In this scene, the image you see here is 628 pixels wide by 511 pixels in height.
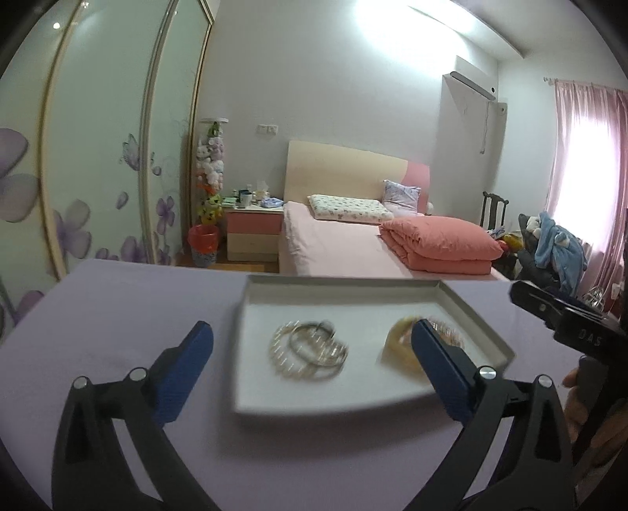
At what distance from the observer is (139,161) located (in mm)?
1024

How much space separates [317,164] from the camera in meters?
2.043

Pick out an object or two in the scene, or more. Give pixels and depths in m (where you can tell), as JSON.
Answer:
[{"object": "lilac table", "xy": [117, 306], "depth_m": 0.252}, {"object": "nightstand", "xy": [251, 232], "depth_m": 1.902}, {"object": "white tray", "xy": [251, 377], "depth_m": 0.208}, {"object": "mirrored wardrobe", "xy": [98, 157]}, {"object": "yellow bangle", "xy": [398, 346]}, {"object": "pink bed", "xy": [337, 243], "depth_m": 1.418}]

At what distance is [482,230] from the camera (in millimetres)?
1308

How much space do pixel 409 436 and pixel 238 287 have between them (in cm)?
30.0

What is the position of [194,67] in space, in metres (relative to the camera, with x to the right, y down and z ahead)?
(-1.007, -1.598, 1.365)

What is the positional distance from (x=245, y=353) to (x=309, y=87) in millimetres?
2251

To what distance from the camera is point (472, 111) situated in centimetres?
204.2

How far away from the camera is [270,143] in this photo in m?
1.953

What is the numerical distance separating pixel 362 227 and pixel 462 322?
58.81 inches

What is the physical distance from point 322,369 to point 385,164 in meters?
2.260

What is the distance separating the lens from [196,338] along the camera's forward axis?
0.090 m

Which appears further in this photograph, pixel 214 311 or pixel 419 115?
pixel 419 115

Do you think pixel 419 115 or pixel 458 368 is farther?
pixel 419 115

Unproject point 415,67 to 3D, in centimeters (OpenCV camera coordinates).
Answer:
(106.9, -199.5, 177.6)

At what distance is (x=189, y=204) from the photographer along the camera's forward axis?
1949mm

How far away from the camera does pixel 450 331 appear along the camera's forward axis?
0.293 meters

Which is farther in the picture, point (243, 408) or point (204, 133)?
point (204, 133)
